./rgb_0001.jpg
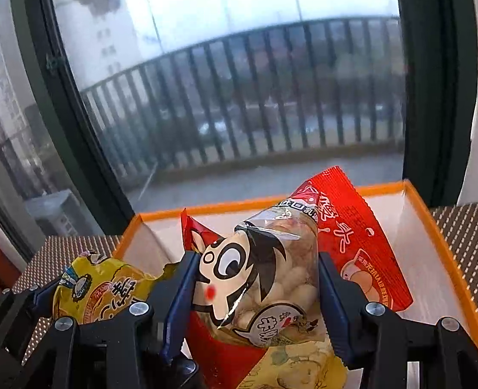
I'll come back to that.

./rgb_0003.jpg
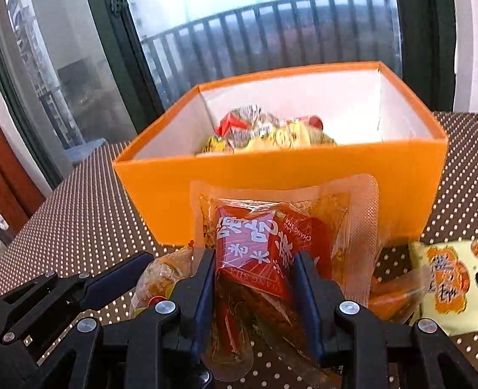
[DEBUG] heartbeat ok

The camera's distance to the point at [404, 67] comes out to 49 centimetres.
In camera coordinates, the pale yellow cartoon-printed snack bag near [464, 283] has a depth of 14 centimetres.
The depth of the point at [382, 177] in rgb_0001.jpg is 53 centimetres.
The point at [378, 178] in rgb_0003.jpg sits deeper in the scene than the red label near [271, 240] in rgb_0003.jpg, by 6 centimetres.
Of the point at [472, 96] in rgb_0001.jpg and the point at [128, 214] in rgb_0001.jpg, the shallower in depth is the point at [472, 96] in rgb_0001.jpg.
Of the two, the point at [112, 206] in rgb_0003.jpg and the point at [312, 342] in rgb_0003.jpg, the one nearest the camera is the point at [312, 342] in rgb_0003.jpg.
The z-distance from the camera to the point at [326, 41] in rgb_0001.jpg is 39 centimetres.
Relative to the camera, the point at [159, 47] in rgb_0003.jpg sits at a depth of 65 centimetres.
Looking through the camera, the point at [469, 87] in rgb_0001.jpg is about 29 centimetres away.
